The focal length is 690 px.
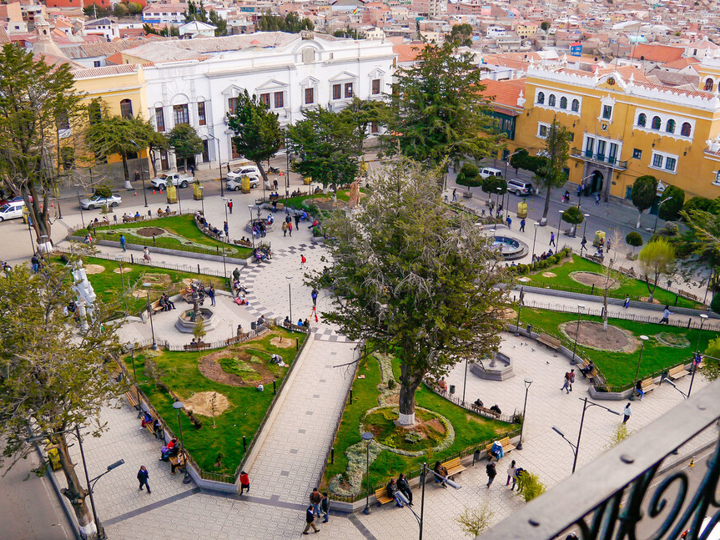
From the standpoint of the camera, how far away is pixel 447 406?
26.7 metres

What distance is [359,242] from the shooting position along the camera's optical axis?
22.6 meters

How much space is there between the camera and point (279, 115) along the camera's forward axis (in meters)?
56.6

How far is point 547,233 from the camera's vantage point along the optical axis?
147ft

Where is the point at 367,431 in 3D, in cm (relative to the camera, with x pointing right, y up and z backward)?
(27, -579, -2489)

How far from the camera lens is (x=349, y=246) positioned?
22719 mm

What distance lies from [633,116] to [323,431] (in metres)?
35.2

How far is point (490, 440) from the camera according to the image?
24.0 m

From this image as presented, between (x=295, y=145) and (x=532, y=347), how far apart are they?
24.1m

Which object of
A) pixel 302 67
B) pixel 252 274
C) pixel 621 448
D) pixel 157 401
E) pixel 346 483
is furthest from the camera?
pixel 302 67

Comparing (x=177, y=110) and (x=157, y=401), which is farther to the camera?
(x=177, y=110)

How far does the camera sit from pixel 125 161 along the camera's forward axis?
48.7 metres

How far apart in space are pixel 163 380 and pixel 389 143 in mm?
26738

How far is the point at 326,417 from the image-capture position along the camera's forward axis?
25956mm

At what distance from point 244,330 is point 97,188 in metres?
18.6

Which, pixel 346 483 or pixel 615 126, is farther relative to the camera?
pixel 615 126

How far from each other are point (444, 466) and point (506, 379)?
285 inches

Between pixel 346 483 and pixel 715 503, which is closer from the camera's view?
pixel 715 503

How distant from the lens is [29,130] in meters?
35.4

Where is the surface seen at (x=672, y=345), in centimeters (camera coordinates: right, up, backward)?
(1420, -345, -3136)

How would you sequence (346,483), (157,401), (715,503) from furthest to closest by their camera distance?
(157,401), (346,483), (715,503)

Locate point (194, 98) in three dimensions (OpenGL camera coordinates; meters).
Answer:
(-12.52, 12.97, -52.46)

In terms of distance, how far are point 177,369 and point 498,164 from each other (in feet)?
123
